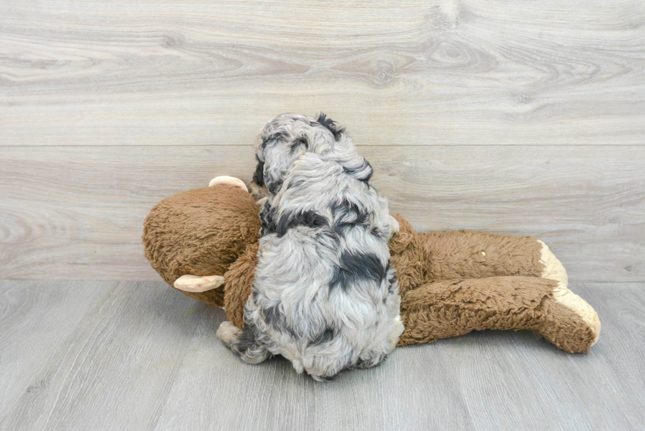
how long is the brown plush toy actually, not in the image Roughly 55.0 cm.
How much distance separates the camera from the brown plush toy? Maybe 78.4 cm.
